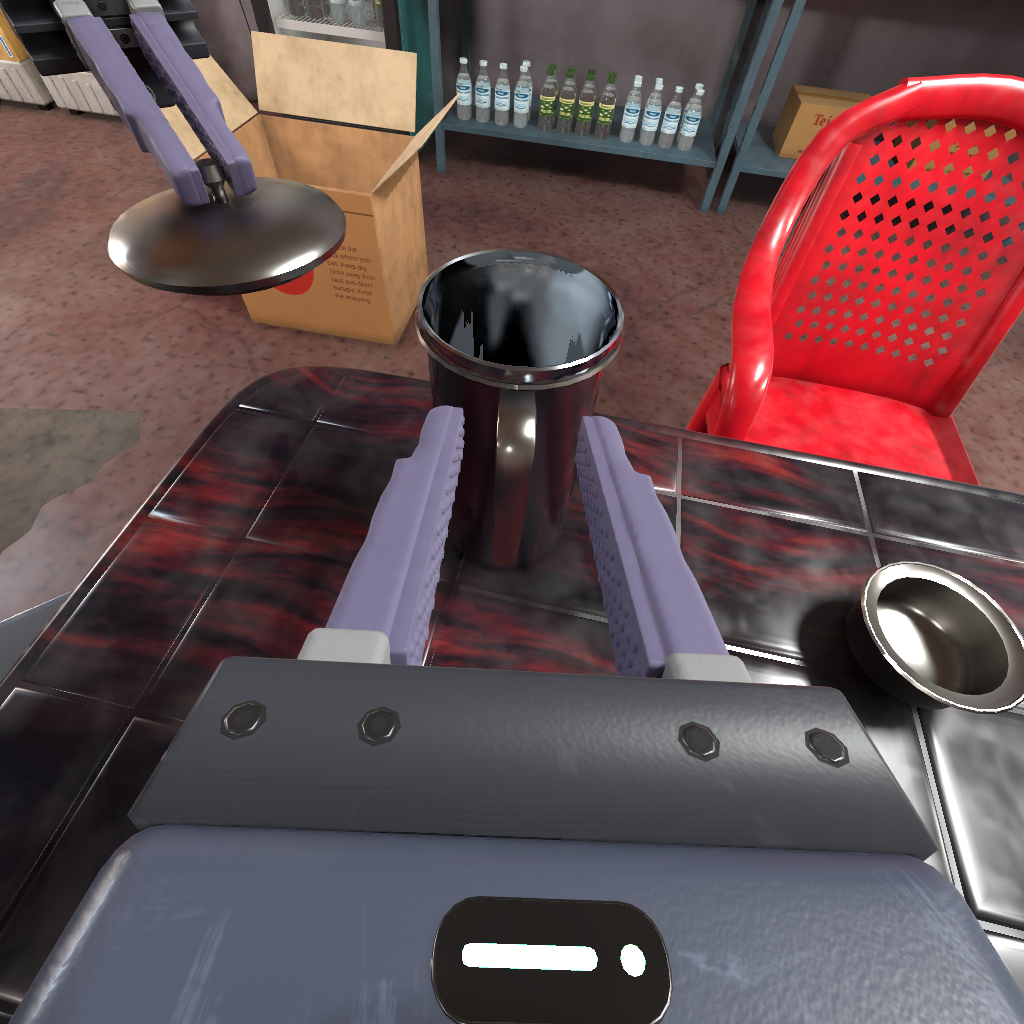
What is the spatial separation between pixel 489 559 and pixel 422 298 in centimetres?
19.0

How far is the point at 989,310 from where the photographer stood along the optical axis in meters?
0.84

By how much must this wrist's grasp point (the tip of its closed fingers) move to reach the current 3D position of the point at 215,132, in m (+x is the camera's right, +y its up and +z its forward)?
(-0.137, 0.145, 0.056)

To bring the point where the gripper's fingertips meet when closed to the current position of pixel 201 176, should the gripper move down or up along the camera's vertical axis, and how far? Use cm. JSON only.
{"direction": "up", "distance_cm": 12.4}

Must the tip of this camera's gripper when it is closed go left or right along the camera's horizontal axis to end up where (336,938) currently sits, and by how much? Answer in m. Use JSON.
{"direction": "left", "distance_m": 0.017}

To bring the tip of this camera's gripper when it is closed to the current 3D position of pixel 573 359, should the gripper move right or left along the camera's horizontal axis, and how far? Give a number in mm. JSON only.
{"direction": "right", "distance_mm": 36}

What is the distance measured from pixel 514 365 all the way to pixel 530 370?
124 mm

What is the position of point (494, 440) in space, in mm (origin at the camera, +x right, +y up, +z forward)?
(-9, 38, 262)

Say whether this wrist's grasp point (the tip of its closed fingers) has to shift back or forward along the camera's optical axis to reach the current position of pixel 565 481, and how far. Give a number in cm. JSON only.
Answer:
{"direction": "forward", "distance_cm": 14.7}

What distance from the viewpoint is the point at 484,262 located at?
0.909ft

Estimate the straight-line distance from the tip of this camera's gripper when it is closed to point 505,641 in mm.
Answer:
218

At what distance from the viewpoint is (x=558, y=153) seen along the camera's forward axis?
8.588ft

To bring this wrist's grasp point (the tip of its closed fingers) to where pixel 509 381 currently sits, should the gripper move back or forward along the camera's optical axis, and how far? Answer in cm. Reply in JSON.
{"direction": "forward", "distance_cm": 5.8}

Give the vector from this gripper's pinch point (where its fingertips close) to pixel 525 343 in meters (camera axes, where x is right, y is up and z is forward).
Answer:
(0.006, 0.084, 0.156)

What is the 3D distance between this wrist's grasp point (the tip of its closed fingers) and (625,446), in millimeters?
316

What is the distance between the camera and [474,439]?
0.875 feet

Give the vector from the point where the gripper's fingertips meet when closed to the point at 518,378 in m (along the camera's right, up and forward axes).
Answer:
(0.000, 0.034, 0.056)

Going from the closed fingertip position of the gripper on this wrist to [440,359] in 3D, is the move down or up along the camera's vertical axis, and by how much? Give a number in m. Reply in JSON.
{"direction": "up", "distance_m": 0.046}

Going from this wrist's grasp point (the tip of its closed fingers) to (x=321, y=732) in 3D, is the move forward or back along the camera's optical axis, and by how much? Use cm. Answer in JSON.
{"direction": "back", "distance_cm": 11.1}

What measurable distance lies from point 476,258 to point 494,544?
0.522ft
